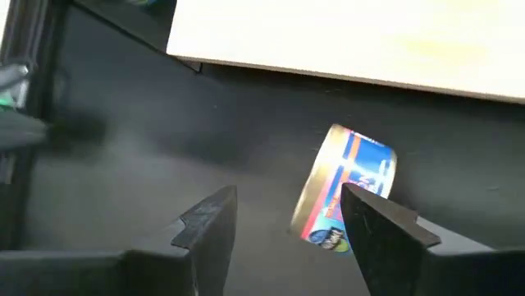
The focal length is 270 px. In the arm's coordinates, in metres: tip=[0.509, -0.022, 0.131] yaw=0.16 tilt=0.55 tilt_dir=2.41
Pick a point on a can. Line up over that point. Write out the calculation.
Can: at (356, 160)
Spot straight below the gripper: (315, 185)
Error right in the picture ≈ 0.022 m
Error up in the picture ≈ 0.015 m
Picture right, in the arm's axes = (cos(yaw), sin(yaw)) = (cos(0.16), sin(0.16)) = (0.987, 0.159)
Picture up, in the arm's axes = (-sin(yaw), cos(yaw)) = (-0.159, 0.987)
Move = error right * picture right + error up * picture up = 0.022 * (0.987, 0.159) + 0.015 * (-0.159, 0.987) = (0.019, 0.018) m
New position = tip + move = (0.509, -0.022) + (0.019, 0.018) = (0.528, -0.004) m
Distance to move = sqrt(0.019^2 + 0.018^2) = 0.026 m
Lined up already (within 0.02 m)? 0.026 >= 0.02, so no
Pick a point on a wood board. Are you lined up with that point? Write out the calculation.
Wood board: at (436, 45)
Spot straight below the gripper: (315, 185)
Error right in the picture ≈ 0.072 m
Error up in the picture ≈ 0.091 m
Picture right, in the arm's axes = (cos(yaw), sin(yaw)) = (cos(0.16), sin(0.16)) = (0.987, 0.159)
Picture up, in the arm's axes = (-sin(yaw), cos(yaw)) = (-0.159, 0.987)
Move = error right * picture right + error up * picture up = 0.072 * (0.987, 0.159) + 0.091 * (-0.159, 0.987) = (0.057, 0.101) m
New position = tip + move = (0.509, -0.022) + (0.057, 0.101) = (0.566, 0.079) m
Distance to move = sqrt(0.057^2 + 0.101^2) = 0.116 m
Lined up (within 0.02 m)? 0.116 >= 0.02, so no
